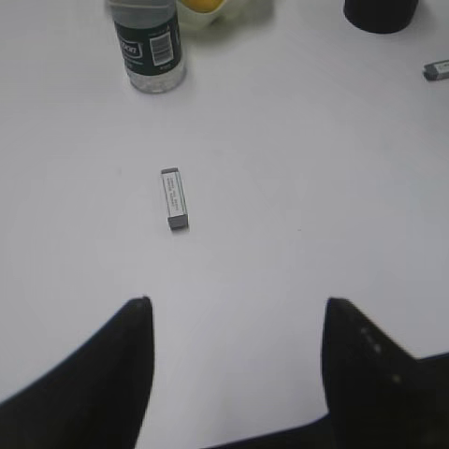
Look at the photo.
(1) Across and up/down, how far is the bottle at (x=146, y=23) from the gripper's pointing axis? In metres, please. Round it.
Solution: 0.07 m left / 0.08 m up
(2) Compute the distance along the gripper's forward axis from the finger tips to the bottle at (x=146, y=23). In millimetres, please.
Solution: 317 mm
